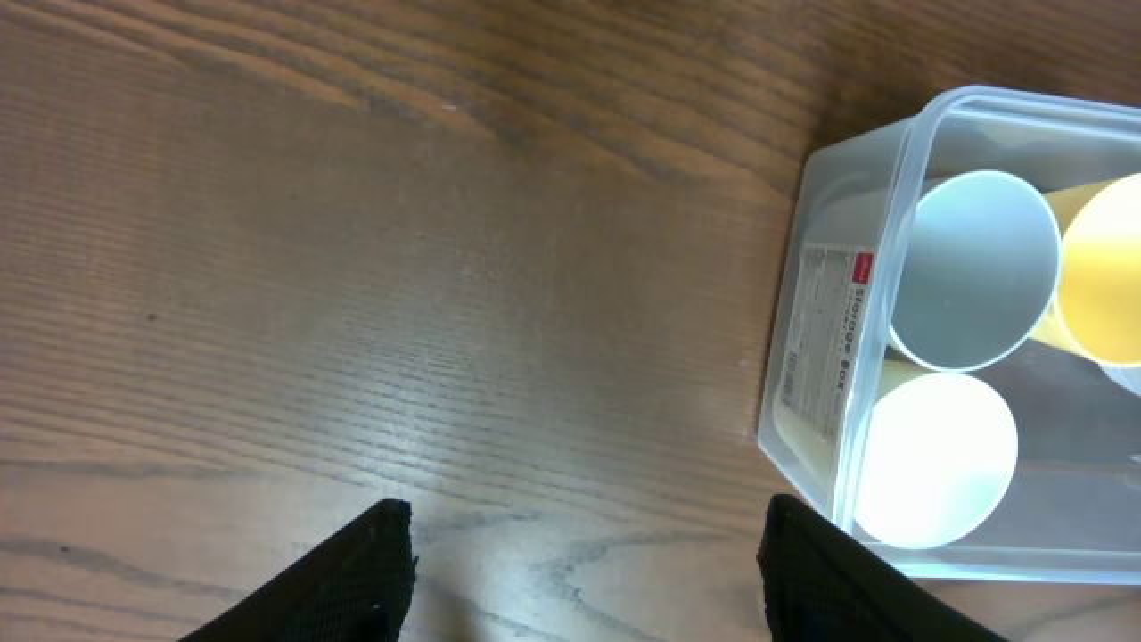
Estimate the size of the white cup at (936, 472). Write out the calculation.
Real size ≈ 7.3 cm
Edges: (922, 548), (956, 373)
Size in pixels = √((956 - 922)² + (548 - 373)²) = 178 px
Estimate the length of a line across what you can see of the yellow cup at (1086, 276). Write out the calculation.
Real size ≈ 6.9 cm
Edges: (1086, 186), (1086, 357)
Size in pixels = 357 - 186 = 171 px
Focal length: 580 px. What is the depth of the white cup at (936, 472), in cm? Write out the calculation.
Depth = focal length · real size / size in pixels = 580 · 7.3 / 178 = 23.8 cm
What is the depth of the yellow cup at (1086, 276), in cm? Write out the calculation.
Depth = focal length · real size / size in pixels = 580 · 6.9 / 171 = 23.4 cm
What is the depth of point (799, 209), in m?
0.294
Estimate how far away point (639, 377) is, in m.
0.302
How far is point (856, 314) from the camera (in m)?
0.220
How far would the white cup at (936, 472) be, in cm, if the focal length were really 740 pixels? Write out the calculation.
Depth = focal length · real size / size in pixels = 740 · 7.3 / 178 = 30.3 cm
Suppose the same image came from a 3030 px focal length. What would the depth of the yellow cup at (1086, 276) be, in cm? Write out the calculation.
Depth = focal length · real size / size in pixels = 3030 · 6.9 / 171 = 122.3 cm
